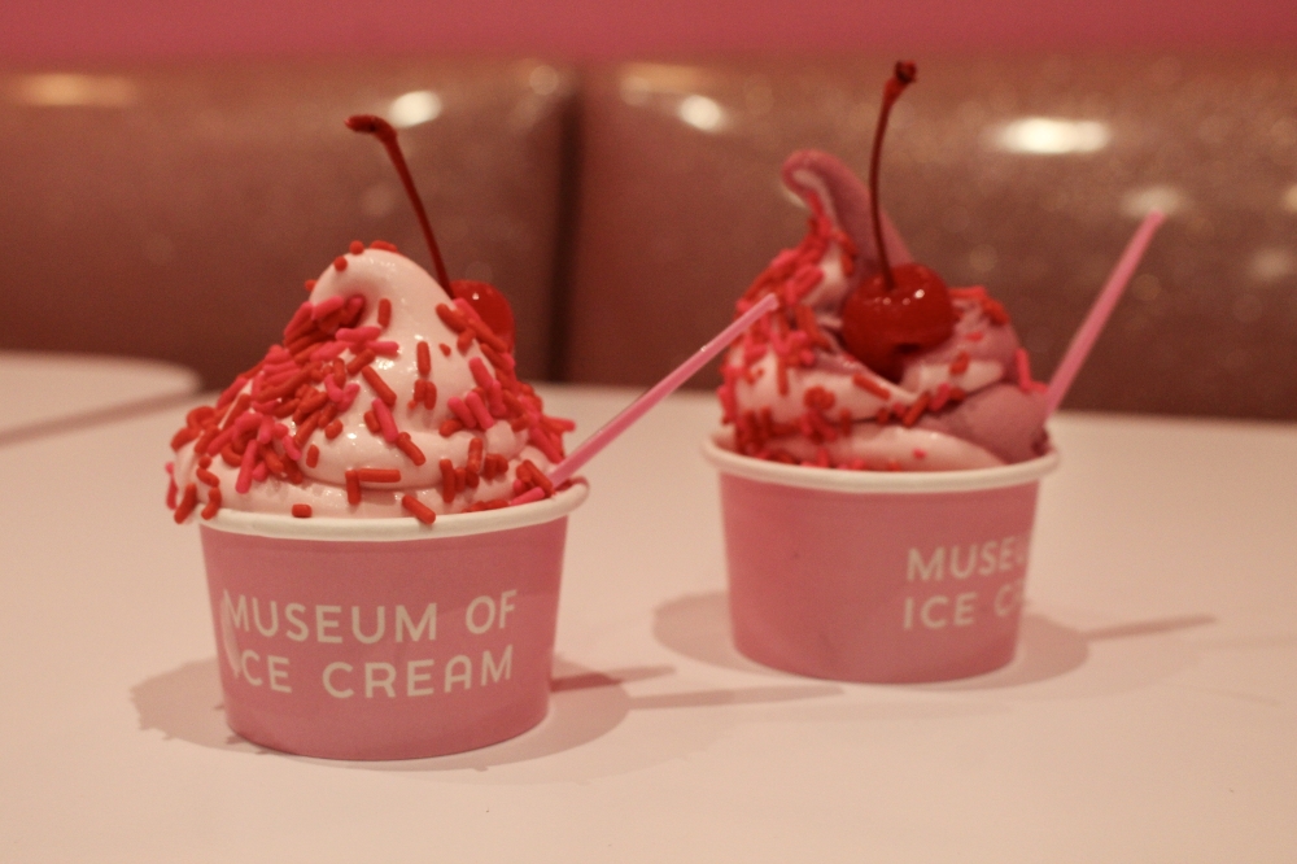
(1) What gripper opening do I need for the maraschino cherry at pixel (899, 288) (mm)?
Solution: ~22 mm
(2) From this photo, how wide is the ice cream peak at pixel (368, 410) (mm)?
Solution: ~84 mm
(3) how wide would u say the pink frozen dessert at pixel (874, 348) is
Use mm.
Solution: ~93 mm
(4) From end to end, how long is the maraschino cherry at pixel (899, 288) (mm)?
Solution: ~82 mm
